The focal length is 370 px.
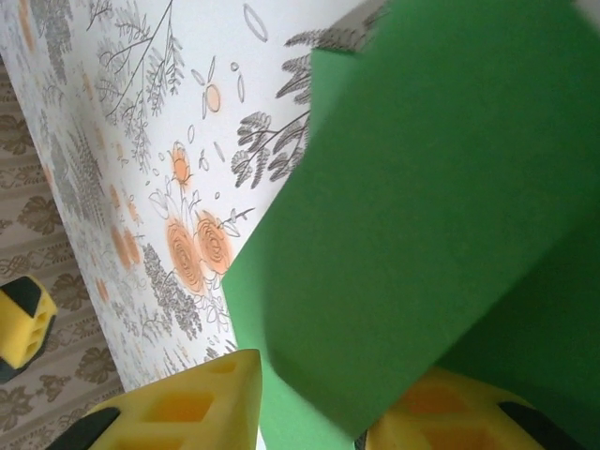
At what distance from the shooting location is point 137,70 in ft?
0.56

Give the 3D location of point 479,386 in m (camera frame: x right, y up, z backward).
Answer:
(0.033, -0.031, -0.068)

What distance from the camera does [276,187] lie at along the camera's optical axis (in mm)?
114

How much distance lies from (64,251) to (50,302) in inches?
17.75

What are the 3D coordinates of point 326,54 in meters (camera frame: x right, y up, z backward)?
(0.005, 0.039, -0.083)

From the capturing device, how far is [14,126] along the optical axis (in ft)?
1.95

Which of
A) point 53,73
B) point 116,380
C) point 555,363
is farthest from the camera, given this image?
point 116,380

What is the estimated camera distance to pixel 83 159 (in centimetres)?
32.3

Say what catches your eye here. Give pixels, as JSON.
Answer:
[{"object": "green paper", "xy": [422, 187]}]

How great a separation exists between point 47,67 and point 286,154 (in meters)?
0.34

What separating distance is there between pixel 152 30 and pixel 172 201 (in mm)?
77

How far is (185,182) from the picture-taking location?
0.545 ft

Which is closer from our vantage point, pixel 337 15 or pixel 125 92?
pixel 337 15

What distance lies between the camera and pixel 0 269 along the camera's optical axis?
57.2cm

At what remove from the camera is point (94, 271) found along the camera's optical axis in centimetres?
47.7

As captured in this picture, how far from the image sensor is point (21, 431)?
57.5 centimetres

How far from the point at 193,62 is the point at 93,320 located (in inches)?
25.78

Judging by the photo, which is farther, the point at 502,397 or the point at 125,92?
the point at 125,92
